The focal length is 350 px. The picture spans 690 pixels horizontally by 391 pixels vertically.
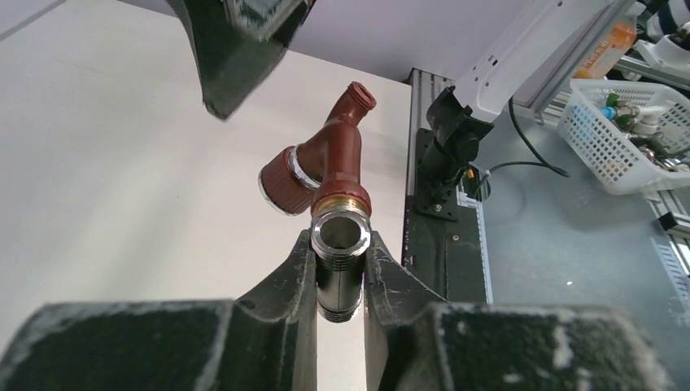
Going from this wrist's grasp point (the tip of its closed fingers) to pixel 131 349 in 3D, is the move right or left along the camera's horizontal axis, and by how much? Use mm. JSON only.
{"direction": "left", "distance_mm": 18}

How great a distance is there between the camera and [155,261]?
412mm

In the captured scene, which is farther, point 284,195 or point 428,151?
point 428,151

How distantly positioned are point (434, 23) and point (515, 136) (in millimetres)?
290

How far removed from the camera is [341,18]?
2.415 ft

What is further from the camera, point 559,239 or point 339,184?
point 559,239

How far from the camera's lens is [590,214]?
24.92 inches

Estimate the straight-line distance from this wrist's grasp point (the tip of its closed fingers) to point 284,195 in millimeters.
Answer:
77

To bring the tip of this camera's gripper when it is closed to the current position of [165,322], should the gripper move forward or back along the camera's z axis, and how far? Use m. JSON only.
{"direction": "back", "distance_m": 0.116}

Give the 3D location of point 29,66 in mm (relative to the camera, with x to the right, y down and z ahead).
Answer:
(-509, -209, 557)

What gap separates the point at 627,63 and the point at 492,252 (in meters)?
0.989

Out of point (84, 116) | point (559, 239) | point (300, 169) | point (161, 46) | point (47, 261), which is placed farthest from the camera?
point (161, 46)

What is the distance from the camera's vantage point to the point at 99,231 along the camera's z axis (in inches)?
16.45

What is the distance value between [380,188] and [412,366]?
1.689 ft

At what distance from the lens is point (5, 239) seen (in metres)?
0.390

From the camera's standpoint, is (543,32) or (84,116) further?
(84,116)

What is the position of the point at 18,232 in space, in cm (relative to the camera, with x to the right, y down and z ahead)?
(-37.7, 4.1, 39.8)

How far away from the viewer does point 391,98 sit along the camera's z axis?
721mm

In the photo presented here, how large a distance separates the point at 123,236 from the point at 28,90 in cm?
31.5

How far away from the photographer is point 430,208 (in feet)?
1.792

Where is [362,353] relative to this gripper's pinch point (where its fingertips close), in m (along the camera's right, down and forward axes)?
(0.020, 0.162, 0.252)

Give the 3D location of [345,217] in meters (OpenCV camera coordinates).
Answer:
(-0.001, 0.008, 0.134)

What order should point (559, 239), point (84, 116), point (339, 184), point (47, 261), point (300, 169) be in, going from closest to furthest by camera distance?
point (339, 184) < point (300, 169) < point (47, 261) < point (84, 116) < point (559, 239)

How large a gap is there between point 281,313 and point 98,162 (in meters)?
0.528

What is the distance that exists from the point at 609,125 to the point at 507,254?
13.08 inches

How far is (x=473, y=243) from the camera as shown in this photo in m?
0.528

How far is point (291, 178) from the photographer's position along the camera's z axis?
0.691ft
